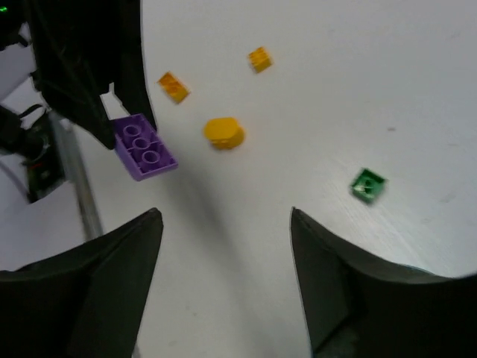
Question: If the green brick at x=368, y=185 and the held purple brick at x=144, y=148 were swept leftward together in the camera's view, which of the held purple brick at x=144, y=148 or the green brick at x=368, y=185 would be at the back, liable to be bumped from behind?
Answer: The green brick

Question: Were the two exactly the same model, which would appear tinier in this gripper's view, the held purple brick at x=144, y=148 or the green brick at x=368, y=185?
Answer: The green brick

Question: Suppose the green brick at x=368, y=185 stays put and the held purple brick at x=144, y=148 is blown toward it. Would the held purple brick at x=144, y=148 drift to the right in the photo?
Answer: Yes

